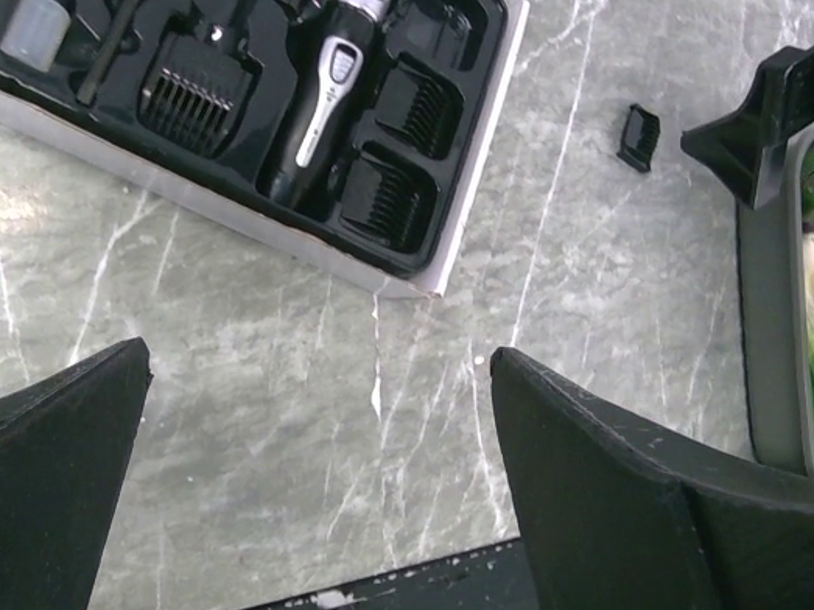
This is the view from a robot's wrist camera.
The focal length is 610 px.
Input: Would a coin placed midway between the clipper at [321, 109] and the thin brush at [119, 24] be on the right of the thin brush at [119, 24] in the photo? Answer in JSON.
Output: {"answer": "yes"}
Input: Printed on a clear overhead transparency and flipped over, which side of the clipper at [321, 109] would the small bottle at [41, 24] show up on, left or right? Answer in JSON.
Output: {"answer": "right"}
